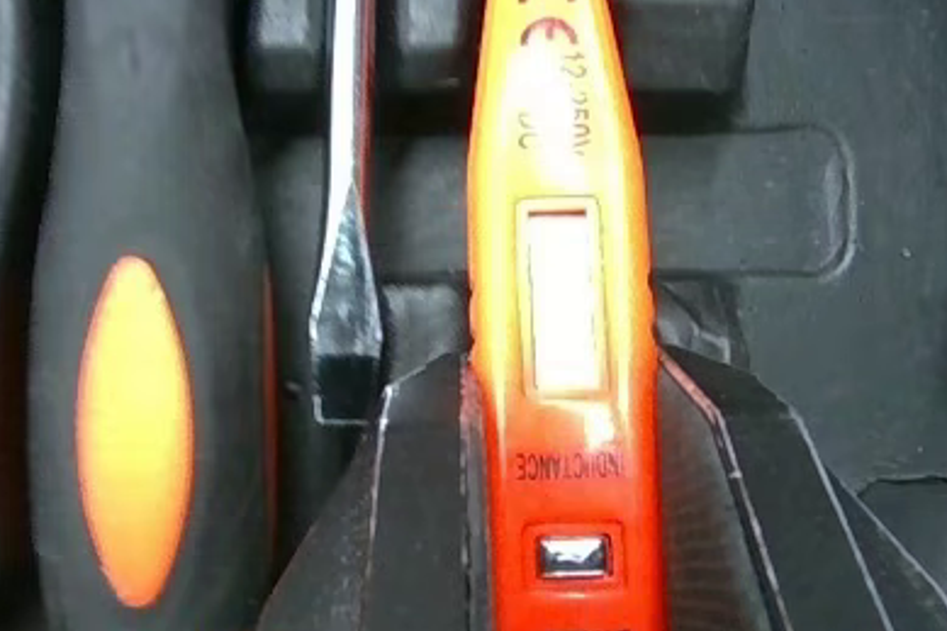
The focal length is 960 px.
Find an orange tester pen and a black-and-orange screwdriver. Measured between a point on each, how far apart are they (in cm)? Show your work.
Orange tester pen: at (561, 261), depth ≈ 9.2 cm
Black-and-orange screwdriver: at (139, 371), depth ≈ 9.5 cm
Offset in the image plane ≈ 4.3 cm
Depth offset = 9.5 - 9.2 = 0.3 cm
Total distance = √(offset in the image plane² + depth offset²) = √(4.3² + 0.3²) = 4.3 cm
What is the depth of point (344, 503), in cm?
7.0
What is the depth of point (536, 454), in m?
0.088
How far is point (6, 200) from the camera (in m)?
0.105
